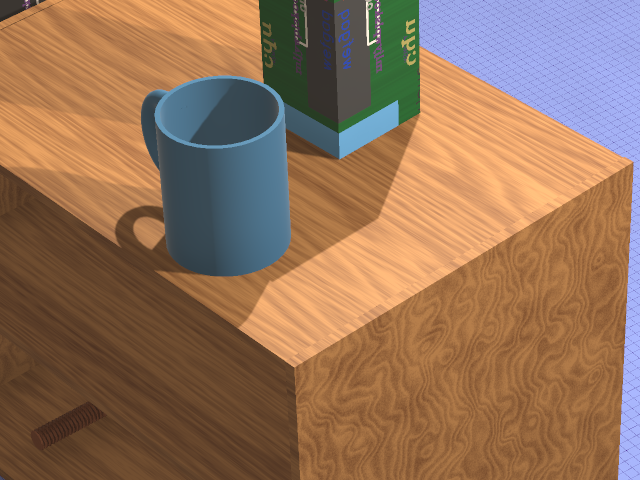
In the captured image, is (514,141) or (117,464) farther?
(117,464)

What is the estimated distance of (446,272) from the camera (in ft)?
4.783

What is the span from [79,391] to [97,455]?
0.552ft

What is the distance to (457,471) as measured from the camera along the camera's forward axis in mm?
1556

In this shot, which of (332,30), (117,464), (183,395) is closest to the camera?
(332,30)

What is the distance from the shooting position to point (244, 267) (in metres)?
1.461

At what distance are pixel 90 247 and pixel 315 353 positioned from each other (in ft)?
1.204

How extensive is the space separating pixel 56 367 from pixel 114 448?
0.551 ft

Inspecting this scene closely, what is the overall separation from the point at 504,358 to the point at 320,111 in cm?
18.9

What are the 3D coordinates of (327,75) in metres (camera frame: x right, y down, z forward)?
(0.005, -0.100, 1.521)

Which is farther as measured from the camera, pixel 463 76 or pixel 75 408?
pixel 75 408

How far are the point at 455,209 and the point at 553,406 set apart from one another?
16.9cm

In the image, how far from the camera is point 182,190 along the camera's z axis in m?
1.434

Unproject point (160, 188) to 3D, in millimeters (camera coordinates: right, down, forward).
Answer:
(-97, -31, 1535)

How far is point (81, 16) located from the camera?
169.7 cm

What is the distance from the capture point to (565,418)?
63.63 inches

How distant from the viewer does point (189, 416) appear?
62.42 inches

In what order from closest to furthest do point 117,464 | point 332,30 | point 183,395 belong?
point 332,30
point 183,395
point 117,464

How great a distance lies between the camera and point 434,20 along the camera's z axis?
87.94 inches

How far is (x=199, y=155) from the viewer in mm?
1412

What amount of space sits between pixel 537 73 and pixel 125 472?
59.8cm

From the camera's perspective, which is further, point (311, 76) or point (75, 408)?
point (75, 408)

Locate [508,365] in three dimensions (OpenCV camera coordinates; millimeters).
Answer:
(116, 77, 1543)
